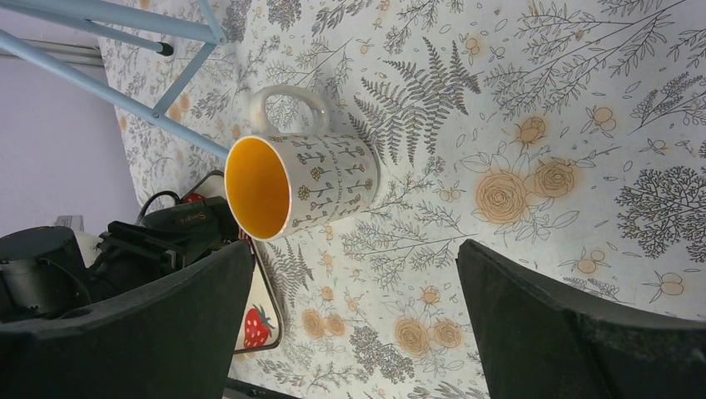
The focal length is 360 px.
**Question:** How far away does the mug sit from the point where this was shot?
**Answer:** 27.4 cm

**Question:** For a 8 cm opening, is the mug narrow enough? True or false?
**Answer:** false

